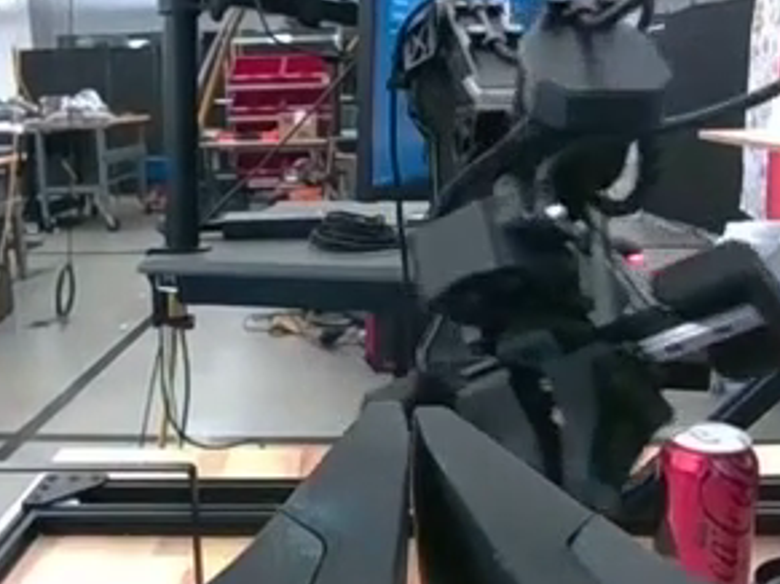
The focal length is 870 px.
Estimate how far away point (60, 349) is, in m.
4.009
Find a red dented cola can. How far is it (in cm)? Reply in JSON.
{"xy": [706, 454], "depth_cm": 58.3}
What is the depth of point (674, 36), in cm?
494.6
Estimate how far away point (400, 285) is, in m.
1.059
